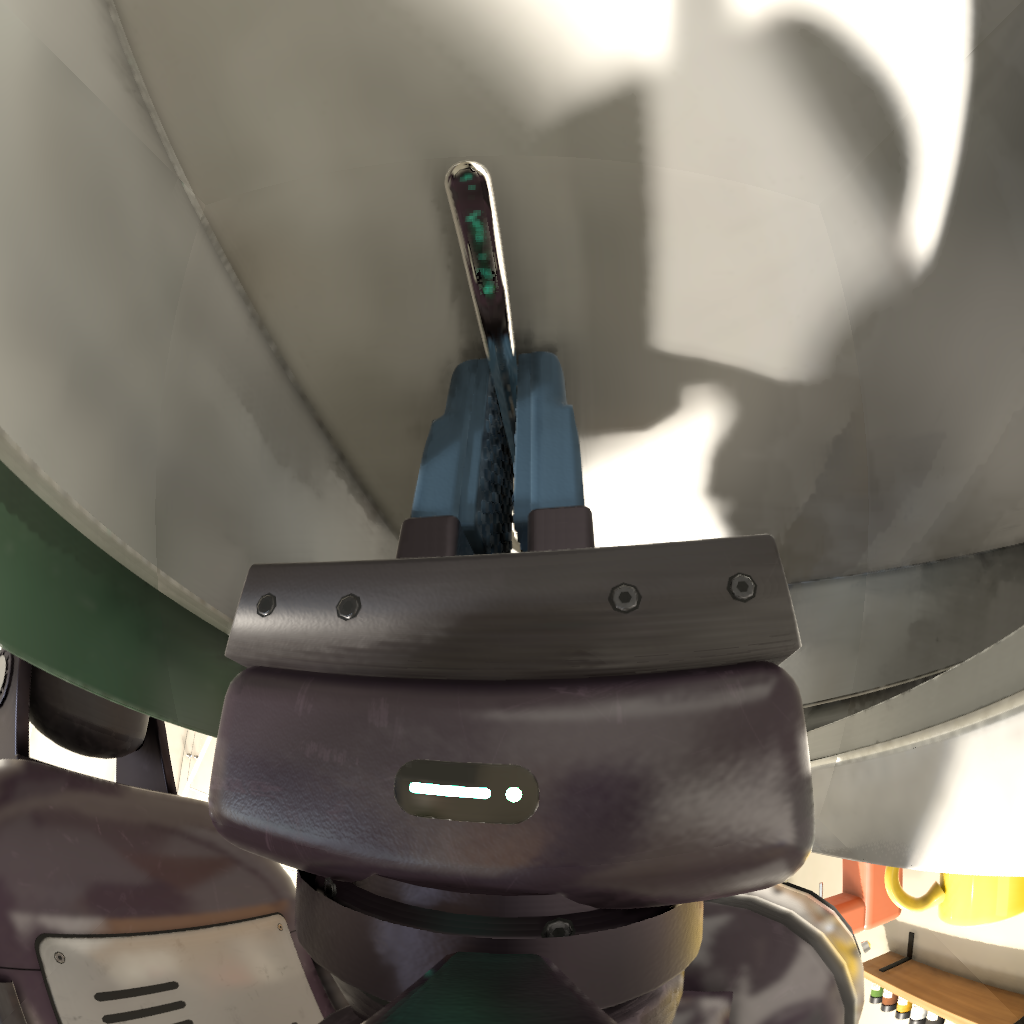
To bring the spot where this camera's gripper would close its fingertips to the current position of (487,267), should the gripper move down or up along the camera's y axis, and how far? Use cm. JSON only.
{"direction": "up", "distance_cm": 2.3}

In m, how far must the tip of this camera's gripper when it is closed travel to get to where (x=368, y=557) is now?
0.095

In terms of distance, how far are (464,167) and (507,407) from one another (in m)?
0.061

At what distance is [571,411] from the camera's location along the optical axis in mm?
96

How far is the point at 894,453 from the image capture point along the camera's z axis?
0.146 m

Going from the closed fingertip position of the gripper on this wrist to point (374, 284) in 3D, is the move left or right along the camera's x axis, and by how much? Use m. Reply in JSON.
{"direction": "left", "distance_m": 0.038}

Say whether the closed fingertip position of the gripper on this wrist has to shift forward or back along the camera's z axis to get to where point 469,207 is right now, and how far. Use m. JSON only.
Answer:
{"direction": "back", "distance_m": 0.050}

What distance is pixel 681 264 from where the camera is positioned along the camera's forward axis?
98mm

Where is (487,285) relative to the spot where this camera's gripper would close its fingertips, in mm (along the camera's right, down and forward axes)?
(-7, -21, -35)

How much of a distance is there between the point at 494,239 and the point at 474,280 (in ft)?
0.035

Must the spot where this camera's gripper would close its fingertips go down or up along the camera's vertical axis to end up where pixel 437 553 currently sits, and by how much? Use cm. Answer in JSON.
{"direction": "down", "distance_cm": 3.7}

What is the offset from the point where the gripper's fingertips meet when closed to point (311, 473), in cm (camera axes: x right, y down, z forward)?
(-7.0, 1.7, 1.6)

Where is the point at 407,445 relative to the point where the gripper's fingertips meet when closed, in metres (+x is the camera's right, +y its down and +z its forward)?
(-0.039, 0.006, 0.032)

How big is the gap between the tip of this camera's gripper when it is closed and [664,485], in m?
0.078

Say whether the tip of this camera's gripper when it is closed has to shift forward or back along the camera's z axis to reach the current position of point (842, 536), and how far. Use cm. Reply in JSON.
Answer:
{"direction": "forward", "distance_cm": 7.4}

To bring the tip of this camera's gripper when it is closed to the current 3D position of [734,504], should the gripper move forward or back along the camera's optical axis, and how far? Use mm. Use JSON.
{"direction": "forward", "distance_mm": 54}

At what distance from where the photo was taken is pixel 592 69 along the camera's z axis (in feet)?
0.197

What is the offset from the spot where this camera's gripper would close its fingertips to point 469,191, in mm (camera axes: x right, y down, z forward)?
(-10, -34, -53)

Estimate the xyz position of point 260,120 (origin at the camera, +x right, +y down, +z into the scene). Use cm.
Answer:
(-5.8, -9.0, 6.5)
